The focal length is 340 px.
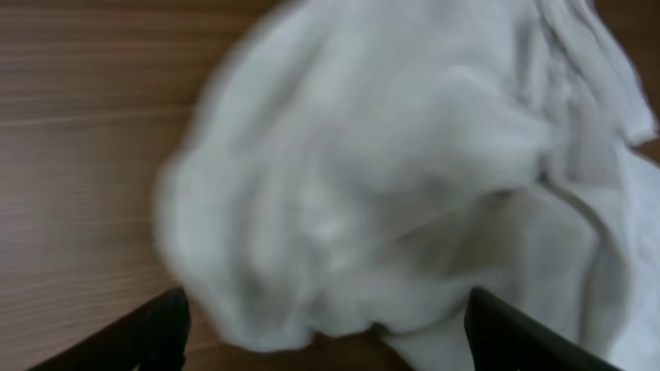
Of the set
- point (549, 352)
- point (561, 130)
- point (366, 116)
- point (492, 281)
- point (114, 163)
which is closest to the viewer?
point (549, 352)

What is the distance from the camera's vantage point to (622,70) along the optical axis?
0.24 m

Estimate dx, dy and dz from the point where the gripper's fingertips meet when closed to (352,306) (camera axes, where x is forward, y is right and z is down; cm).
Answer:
(7.4, 1.2, 2.7)

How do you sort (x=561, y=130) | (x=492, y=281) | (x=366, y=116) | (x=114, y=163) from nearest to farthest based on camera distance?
(x=114, y=163), (x=366, y=116), (x=492, y=281), (x=561, y=130)

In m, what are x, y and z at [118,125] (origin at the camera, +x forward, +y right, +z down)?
(0.141, -0.090, -0.026)

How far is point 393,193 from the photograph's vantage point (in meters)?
0.18

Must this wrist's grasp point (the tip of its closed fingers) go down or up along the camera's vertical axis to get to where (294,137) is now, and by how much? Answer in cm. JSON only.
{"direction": "up", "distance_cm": 5.8}

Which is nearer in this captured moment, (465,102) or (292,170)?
(292,170)

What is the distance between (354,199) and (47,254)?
0.435 ft

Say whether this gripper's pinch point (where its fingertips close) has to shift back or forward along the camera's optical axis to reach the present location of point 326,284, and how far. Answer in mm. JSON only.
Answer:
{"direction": "forward", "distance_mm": 71}

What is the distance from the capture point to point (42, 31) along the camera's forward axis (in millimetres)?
133

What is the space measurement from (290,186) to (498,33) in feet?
0.53

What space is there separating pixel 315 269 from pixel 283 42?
0.11 meters

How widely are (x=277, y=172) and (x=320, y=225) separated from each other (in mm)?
33

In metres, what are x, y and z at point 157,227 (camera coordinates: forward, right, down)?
(0.144, -0.075, 0.018)

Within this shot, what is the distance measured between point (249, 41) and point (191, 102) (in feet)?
0.13

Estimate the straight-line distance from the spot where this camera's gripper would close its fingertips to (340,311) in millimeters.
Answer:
79

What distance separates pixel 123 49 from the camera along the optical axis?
0.14 metres

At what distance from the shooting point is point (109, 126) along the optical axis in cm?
14.0

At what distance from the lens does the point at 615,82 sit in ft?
0.76

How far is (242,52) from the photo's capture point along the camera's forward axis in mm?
158

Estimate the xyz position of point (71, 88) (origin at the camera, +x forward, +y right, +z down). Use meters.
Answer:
(0.136, -0.106, -0.040)

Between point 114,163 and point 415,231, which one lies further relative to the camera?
point 415,231

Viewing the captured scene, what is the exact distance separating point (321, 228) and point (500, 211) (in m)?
0.11

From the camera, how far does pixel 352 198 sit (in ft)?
0.56

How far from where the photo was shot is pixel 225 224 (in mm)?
153
